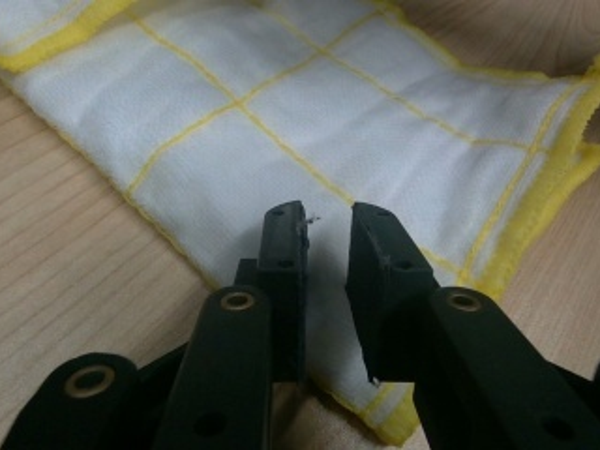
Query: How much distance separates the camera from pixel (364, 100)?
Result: Around 141 millimeters.
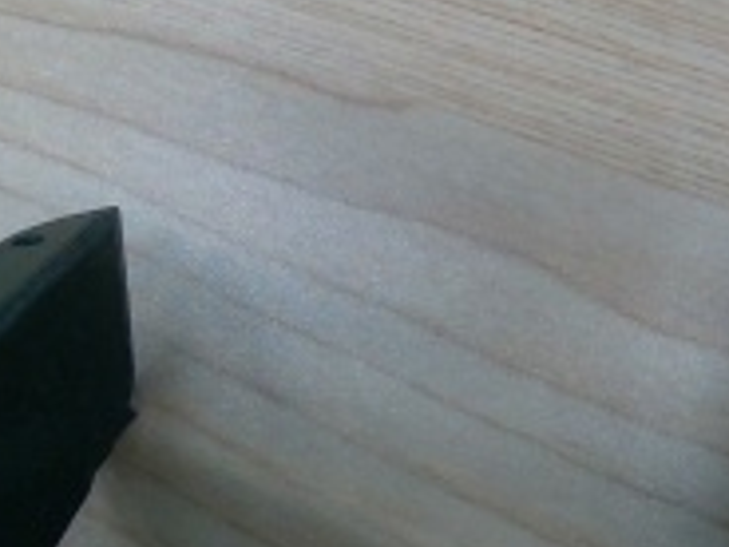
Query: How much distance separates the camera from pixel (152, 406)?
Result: Around 102 millimeters.
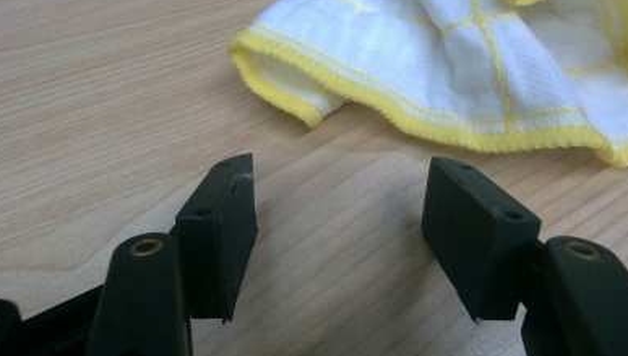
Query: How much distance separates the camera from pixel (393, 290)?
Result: Around 97 millimeters.
